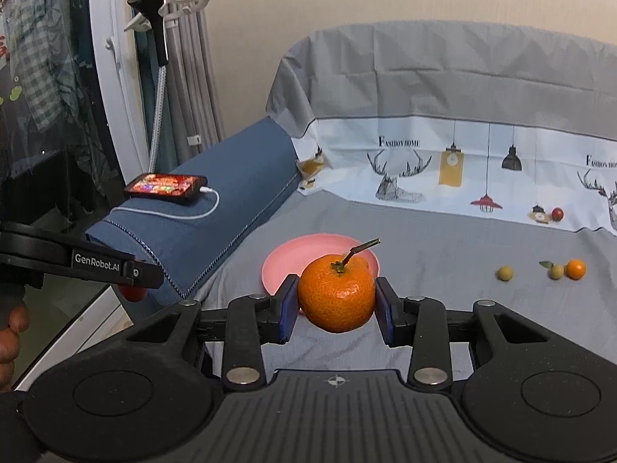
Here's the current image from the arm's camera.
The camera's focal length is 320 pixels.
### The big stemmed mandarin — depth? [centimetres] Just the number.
12.0

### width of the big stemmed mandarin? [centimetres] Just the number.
3.1

